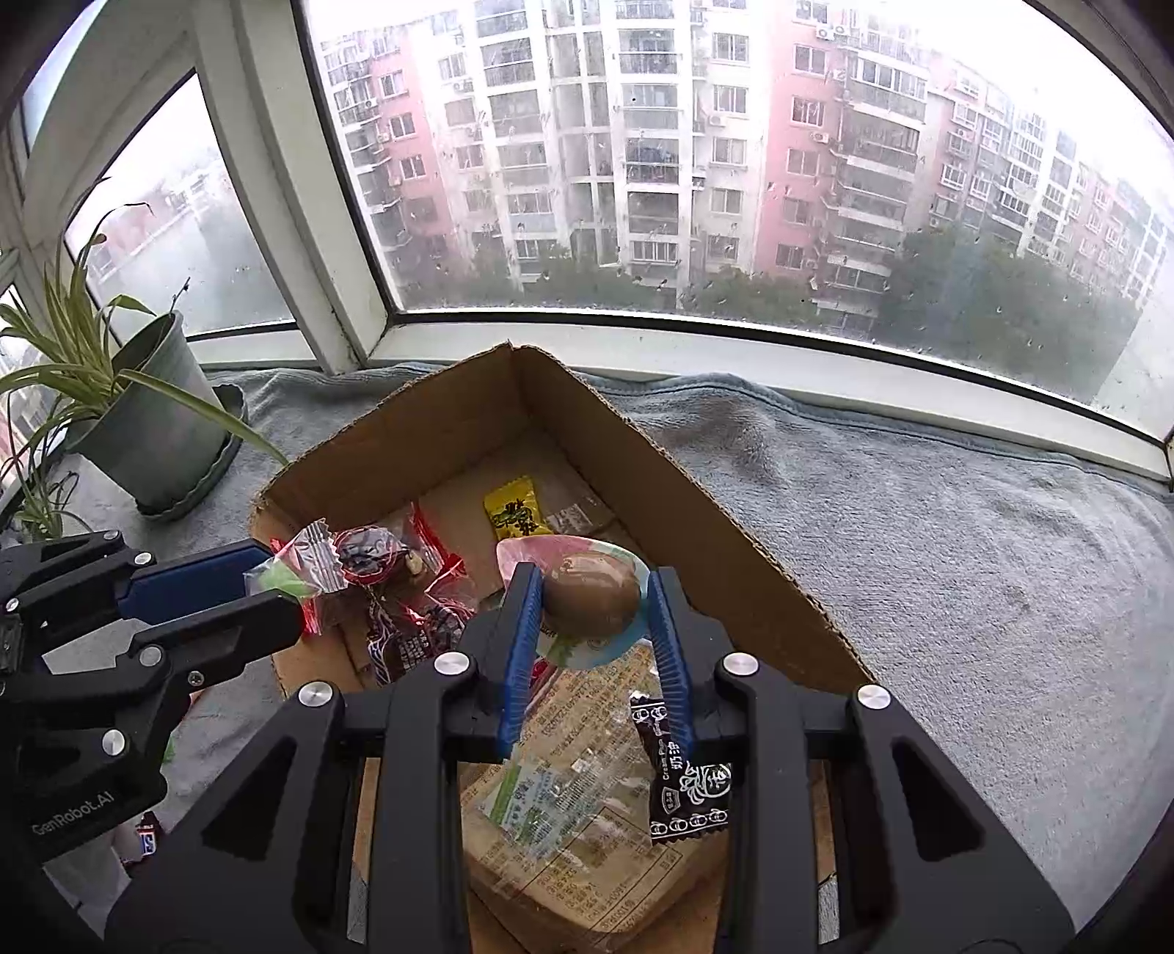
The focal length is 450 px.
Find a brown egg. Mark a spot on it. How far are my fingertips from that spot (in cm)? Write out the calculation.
Where the fingertips would meet: at (593, 588), depth ≈ 12.9 cm
Brown egg: at (593, 591), depth ≈ 11.3 cm
Forward = object depth − fingertip depth = 11.3 − 12.9 = -1.6 cm
Right of the fingertips ≈ 0.0 cm
Down from the fingertips ≈ -0.4 cm
Distance = √(forward² + right² + down²) = √((-1.6)² + 0.0² + (-0.4)²) = 1.6 cm
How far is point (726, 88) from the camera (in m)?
0.163
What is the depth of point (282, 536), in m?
0.187
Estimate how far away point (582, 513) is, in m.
0.228
